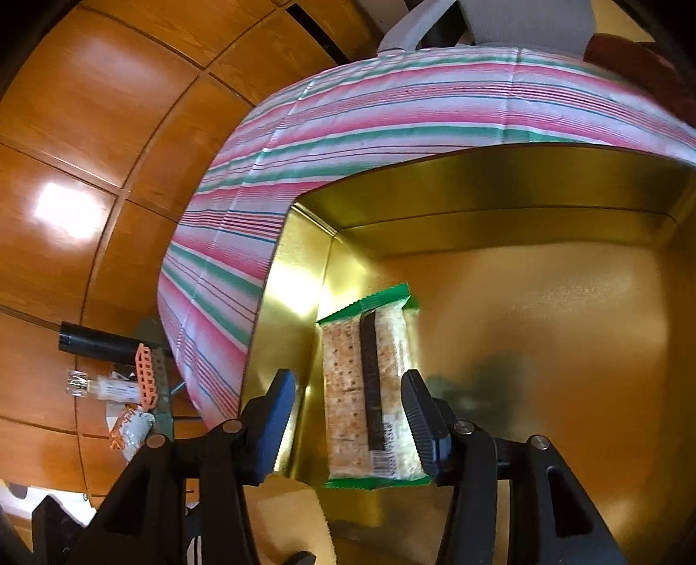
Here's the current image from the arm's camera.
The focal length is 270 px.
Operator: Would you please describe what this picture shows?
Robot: A black two-fingered gripper is positioned around a wrapped item in a shiny gold container, on a table with a striped cloth beside wooden panelling.
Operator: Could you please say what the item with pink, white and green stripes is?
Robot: A tablecloth
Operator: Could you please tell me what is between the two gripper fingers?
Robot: A packaged snack bar
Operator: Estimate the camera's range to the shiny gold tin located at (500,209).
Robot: About 14 cm.
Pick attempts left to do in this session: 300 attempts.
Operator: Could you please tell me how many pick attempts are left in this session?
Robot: 300 attempts
